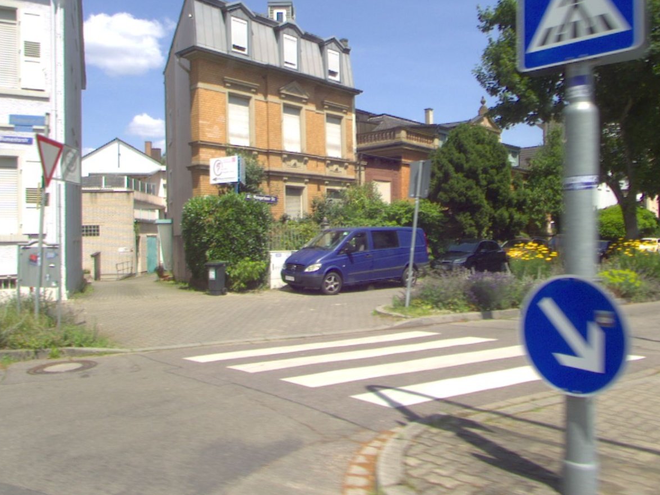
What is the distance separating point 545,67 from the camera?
2852 mm

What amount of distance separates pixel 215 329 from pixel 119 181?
3802 centimetres

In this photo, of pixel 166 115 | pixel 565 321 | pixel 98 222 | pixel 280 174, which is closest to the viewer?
pixel 565 321

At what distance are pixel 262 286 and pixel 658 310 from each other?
10.5 metres

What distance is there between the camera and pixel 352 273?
1611 cm

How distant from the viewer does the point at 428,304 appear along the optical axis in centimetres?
1126

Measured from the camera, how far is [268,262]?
55.6ft

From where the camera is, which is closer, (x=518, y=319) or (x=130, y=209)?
(x=518, y=319)

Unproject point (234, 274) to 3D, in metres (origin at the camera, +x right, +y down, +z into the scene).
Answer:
(-2.78, 0.74, 16.00)

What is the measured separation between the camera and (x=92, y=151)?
67933 millimetres

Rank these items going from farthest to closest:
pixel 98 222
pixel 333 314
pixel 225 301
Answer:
pixel 98 222, pixel 225 301, pixel 333 314

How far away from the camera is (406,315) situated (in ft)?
33.8

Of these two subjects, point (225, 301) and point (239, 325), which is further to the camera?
point (225, 301)

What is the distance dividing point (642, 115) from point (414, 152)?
13.2 metres

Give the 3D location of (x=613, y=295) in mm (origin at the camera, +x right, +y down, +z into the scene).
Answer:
(1440, 231, 2797)

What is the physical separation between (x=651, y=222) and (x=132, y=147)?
5713cm

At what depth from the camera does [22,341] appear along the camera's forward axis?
25.1 ft

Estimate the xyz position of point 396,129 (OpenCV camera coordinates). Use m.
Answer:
(3.38, -5.74, 27.62)

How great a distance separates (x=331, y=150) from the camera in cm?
2456

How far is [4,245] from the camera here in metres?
13.7

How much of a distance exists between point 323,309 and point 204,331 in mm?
3391

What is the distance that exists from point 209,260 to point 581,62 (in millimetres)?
14199

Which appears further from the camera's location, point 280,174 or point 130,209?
point 130,209
